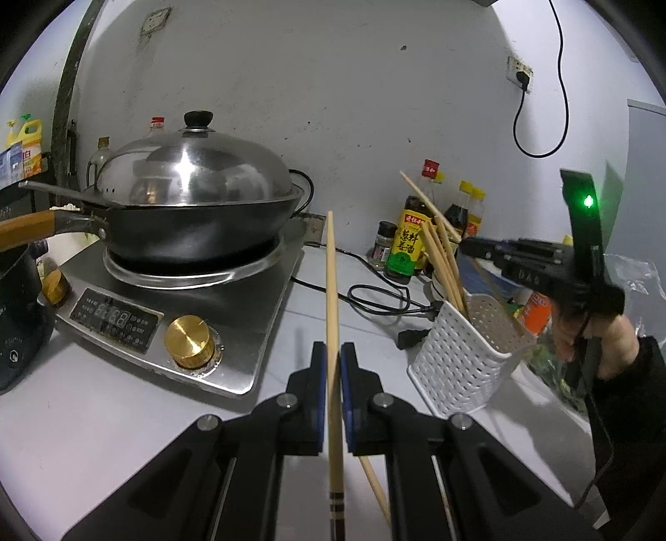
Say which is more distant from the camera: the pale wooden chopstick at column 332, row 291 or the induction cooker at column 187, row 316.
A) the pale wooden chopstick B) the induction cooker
B
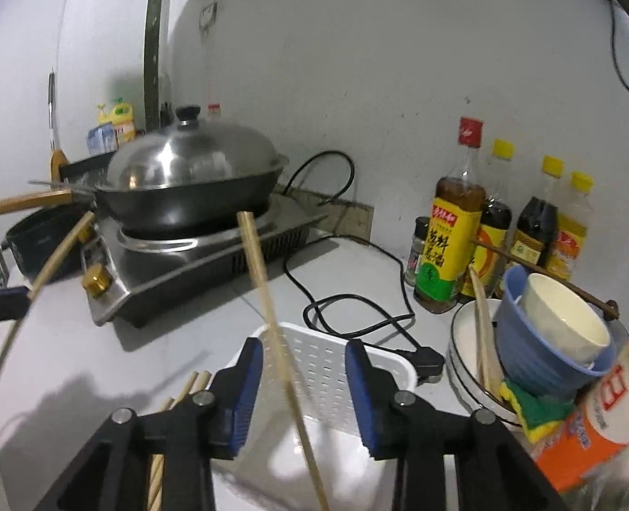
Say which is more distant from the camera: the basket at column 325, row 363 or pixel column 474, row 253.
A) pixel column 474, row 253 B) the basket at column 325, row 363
A
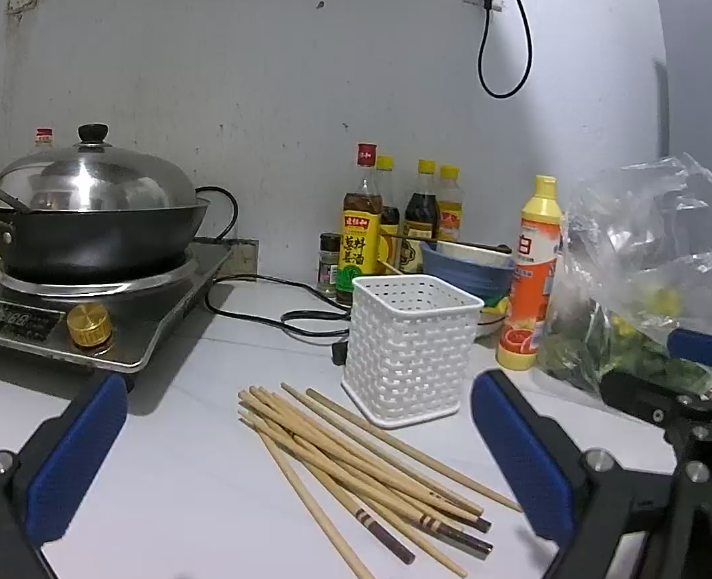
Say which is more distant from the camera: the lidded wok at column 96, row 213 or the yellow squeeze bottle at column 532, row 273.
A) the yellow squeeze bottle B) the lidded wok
A
